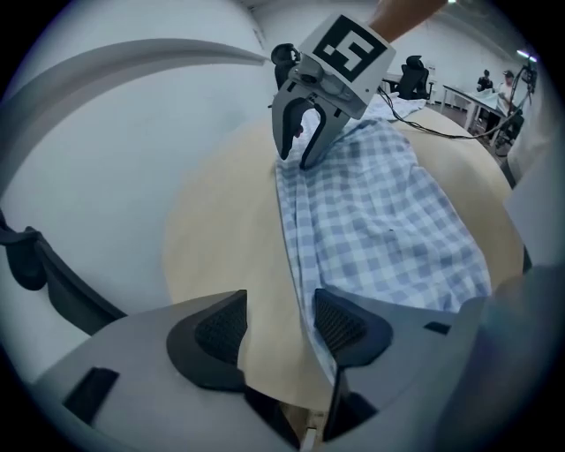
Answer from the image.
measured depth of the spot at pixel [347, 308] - 62 mm
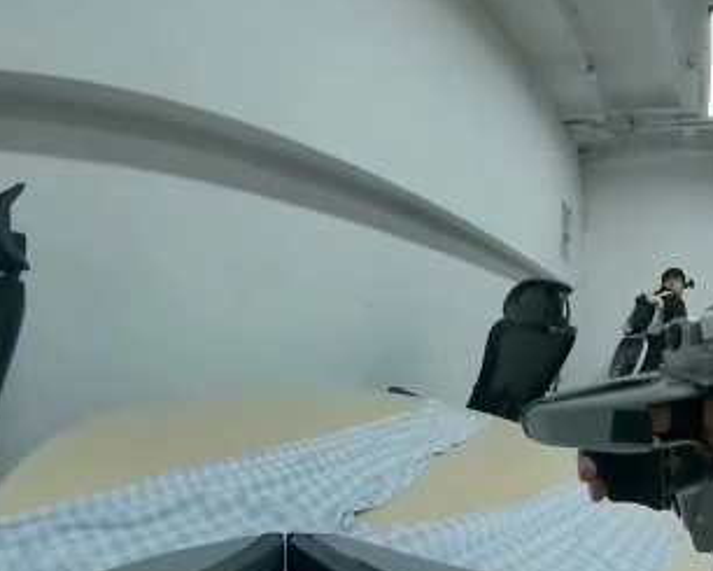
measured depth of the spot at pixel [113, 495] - 272 mm
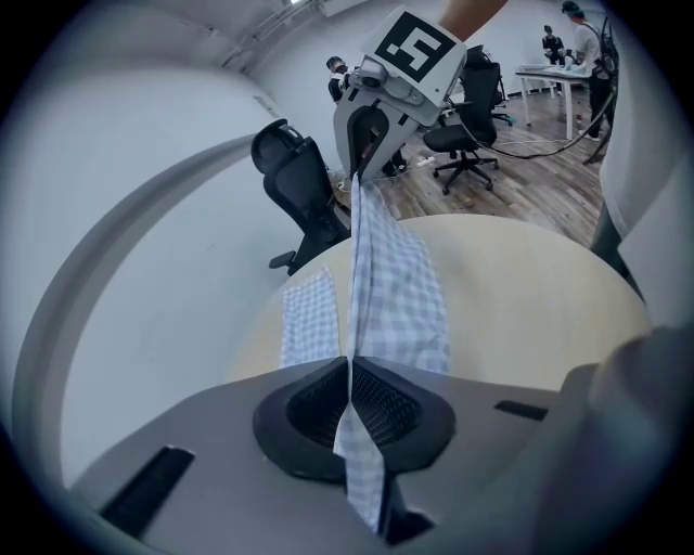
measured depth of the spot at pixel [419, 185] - 1598 mm
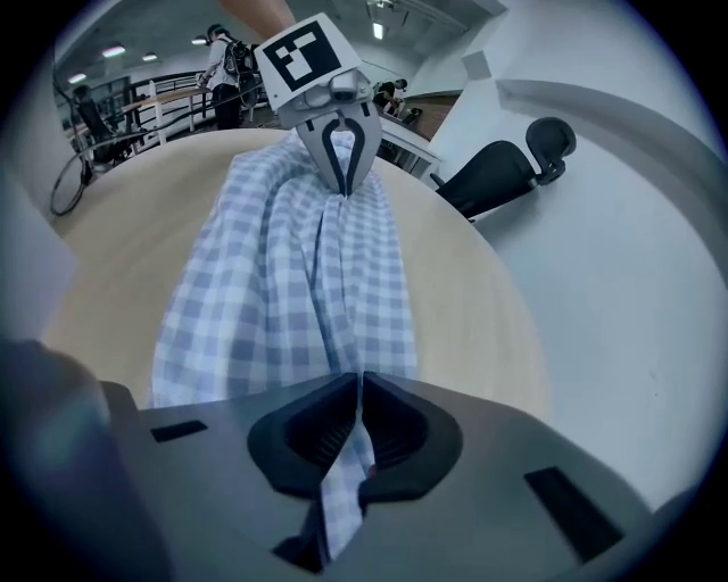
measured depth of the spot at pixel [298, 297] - 128 mm
